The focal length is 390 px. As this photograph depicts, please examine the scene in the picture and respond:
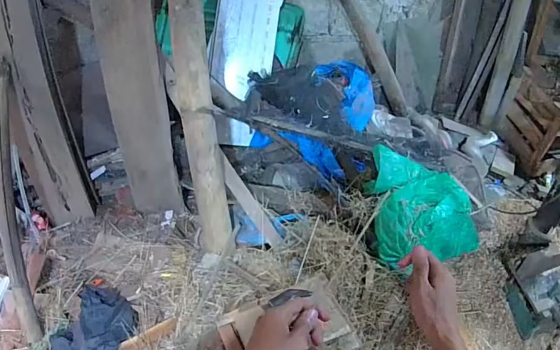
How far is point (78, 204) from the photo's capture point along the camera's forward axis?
118.1cm

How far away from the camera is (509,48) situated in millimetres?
1324

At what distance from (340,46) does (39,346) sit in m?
1.492

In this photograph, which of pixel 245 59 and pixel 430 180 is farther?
pixel 245 59

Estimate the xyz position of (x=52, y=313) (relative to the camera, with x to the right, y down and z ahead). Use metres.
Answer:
(-0.642, 0.357, 0.890)

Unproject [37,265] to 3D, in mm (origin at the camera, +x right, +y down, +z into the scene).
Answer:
(-791, 260, 1047)

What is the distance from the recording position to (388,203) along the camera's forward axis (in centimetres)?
101.3

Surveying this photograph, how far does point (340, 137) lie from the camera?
1.126 m

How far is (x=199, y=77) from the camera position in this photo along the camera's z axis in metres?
0.891

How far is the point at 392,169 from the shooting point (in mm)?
1042

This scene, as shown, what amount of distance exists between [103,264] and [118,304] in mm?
177

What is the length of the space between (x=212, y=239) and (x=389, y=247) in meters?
0.468

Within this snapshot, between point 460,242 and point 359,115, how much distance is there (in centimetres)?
54.9

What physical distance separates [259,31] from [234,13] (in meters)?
0.108

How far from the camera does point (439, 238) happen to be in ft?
3.229

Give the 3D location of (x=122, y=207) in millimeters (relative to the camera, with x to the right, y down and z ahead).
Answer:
(-547, 99, 1264)

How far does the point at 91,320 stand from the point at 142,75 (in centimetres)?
67.0

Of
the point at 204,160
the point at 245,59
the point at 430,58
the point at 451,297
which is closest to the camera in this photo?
the point at 451,297

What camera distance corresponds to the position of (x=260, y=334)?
377mm

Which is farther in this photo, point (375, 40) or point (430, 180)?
point (375, 40)

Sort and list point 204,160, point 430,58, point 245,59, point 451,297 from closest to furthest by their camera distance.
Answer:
1. point 451,297
2. point 204,160
3. point 245,59
4. point 430,58

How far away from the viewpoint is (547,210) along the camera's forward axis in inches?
33.62
